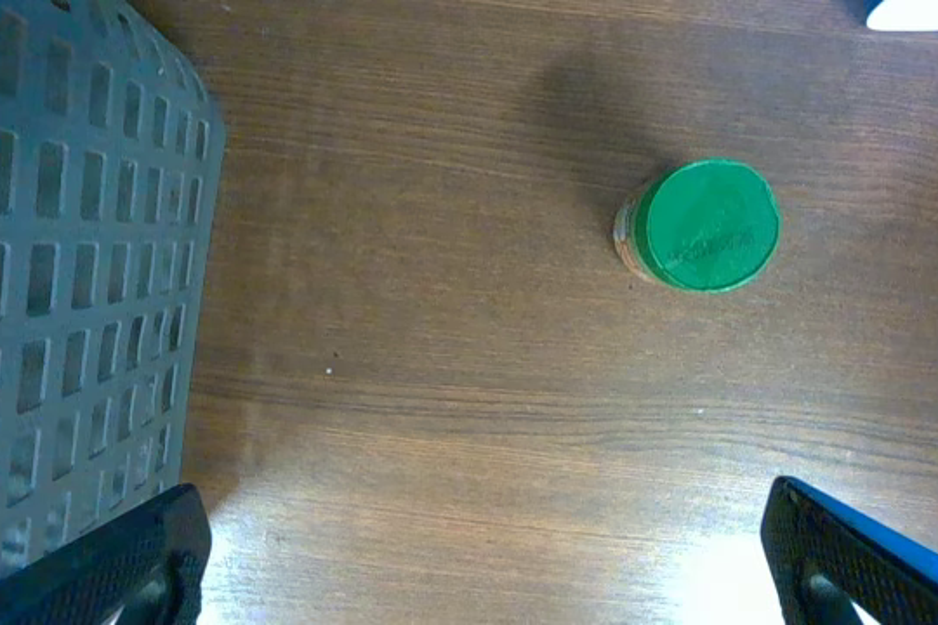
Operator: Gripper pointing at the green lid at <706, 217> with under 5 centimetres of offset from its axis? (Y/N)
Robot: N
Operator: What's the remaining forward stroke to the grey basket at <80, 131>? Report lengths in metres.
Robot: 0.153 metres forward.
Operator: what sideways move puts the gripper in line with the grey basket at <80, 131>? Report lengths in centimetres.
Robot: Should be 15.8 centimetres left.
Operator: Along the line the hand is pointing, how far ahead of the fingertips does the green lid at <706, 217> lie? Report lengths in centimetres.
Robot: 19.9 centimetres in the pointing direction.
